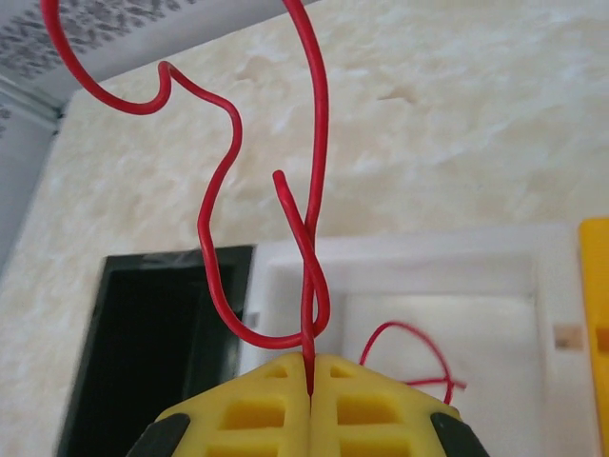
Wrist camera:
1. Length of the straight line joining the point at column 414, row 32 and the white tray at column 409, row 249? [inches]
7.7 in
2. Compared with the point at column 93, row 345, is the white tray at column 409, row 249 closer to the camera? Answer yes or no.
yes
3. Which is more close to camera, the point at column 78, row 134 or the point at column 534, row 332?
the point at column 534, row 332
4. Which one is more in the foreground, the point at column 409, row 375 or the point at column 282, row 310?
the point at column 282, row 310
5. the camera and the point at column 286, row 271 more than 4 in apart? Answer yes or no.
yes
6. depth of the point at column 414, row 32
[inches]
10.2 in
